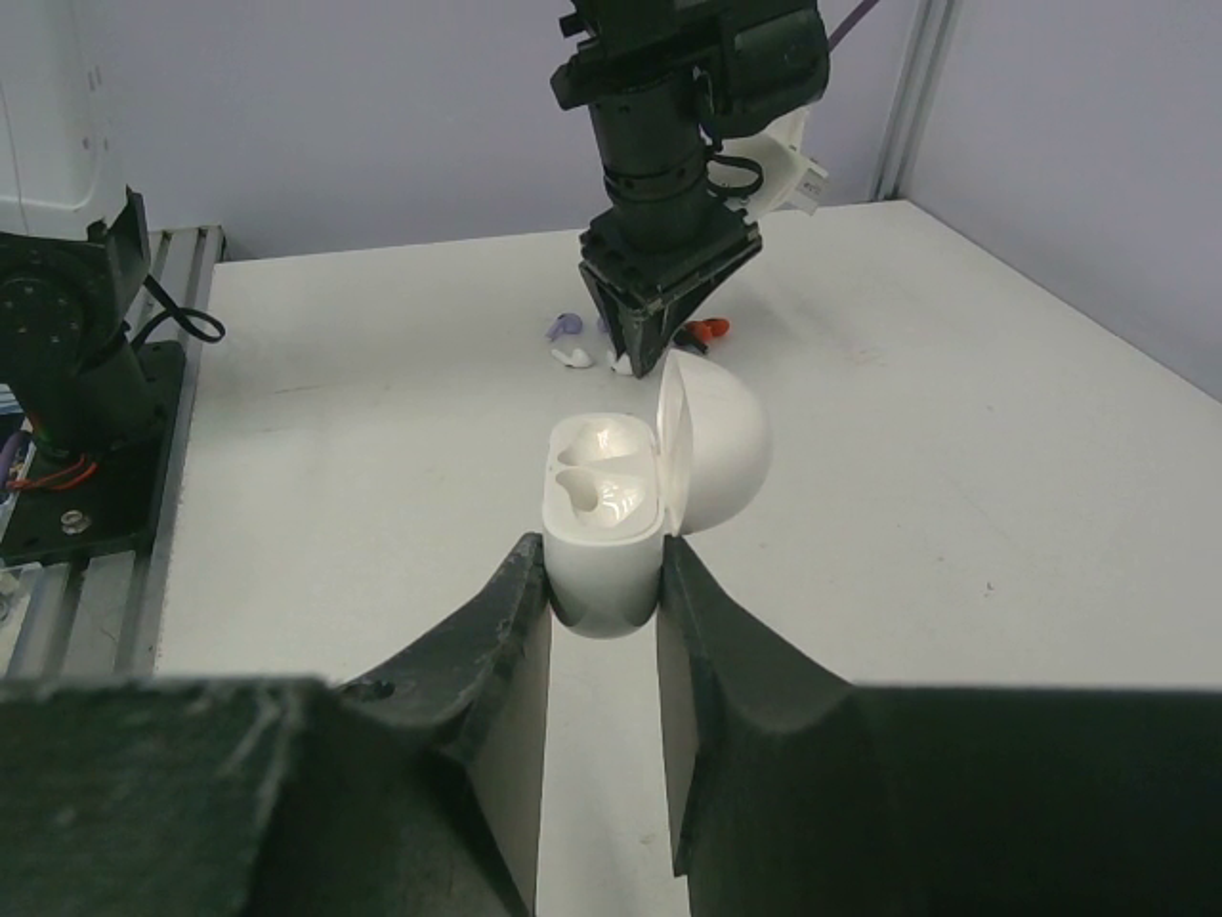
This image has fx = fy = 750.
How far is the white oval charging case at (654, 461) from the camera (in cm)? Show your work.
Actual size ≈ 4.8 cm
Endpoints: (550, 583), (731, 374)
Apparent size = √((731 - 550)² + (583 - 374)²) = 276 px
Distance from the camera = focal length × actual size / apparent size = 750 × 4.8 / 276 = 13.0 cm
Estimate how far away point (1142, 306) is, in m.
0.612
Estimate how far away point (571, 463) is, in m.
0.140
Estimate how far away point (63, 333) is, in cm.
36.7
